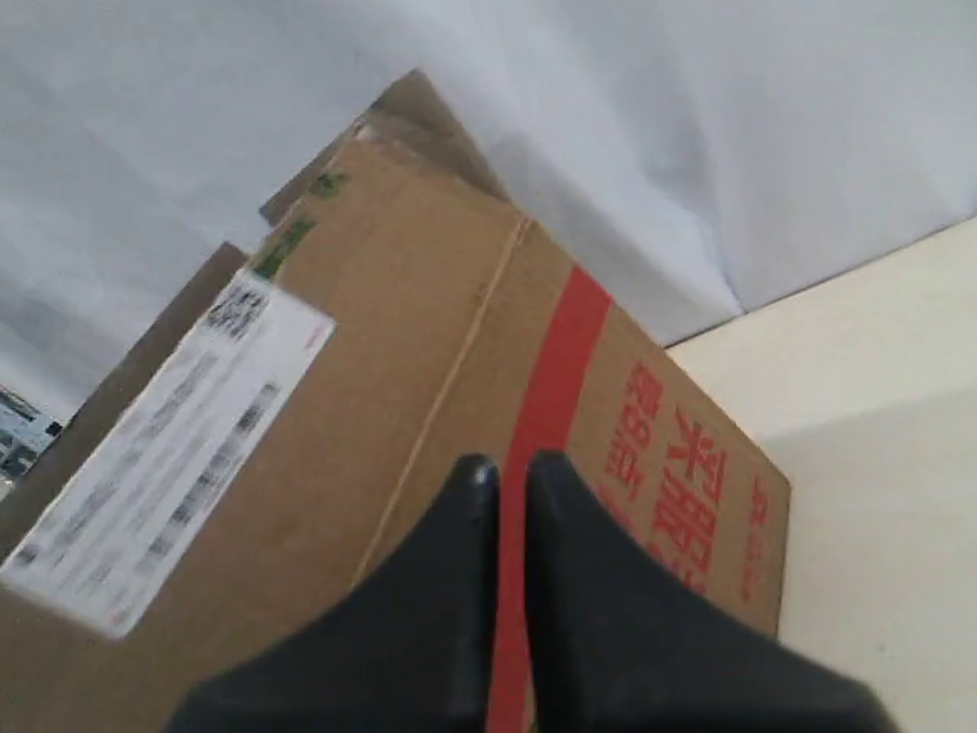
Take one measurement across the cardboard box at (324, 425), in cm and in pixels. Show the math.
Physical size ≈ 26.2 cm
Edge pixels: (69, 426), (733, 424)
Size in pixels = √((733 - 69)² + (426 - 424)²) = 664 px
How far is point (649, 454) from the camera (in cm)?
26.2
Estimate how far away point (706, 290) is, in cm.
46.8
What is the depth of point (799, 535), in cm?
33.4
